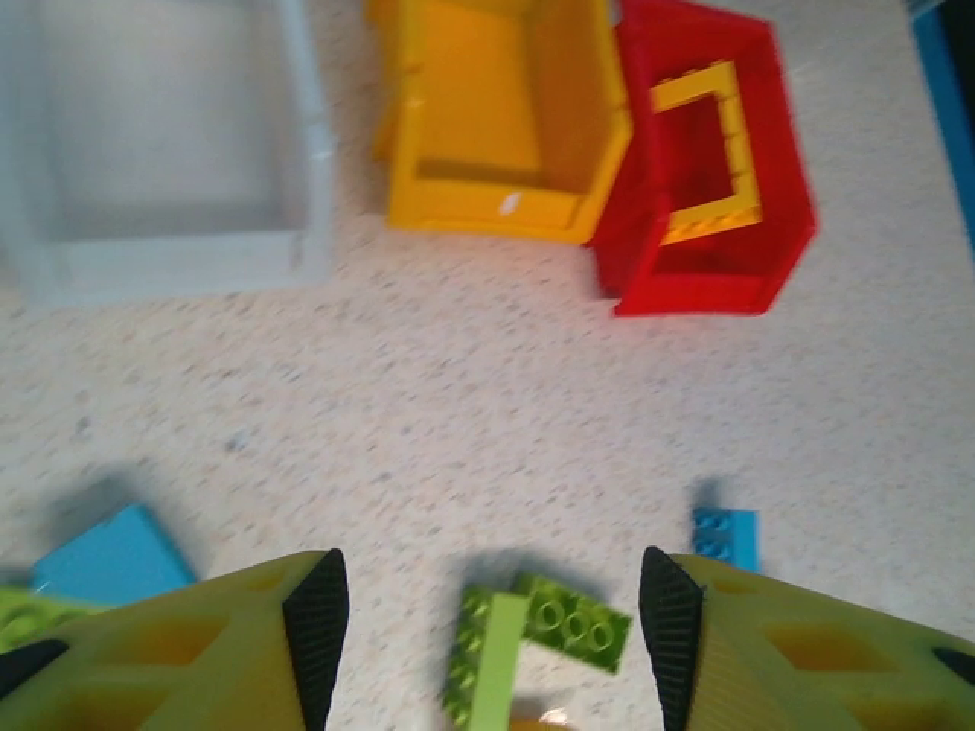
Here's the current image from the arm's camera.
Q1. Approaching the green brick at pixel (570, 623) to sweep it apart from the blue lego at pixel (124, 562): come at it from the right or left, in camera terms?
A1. left

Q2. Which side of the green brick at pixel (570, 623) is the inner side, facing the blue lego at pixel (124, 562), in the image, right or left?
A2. left

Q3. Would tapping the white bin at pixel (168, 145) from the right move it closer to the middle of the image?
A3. no

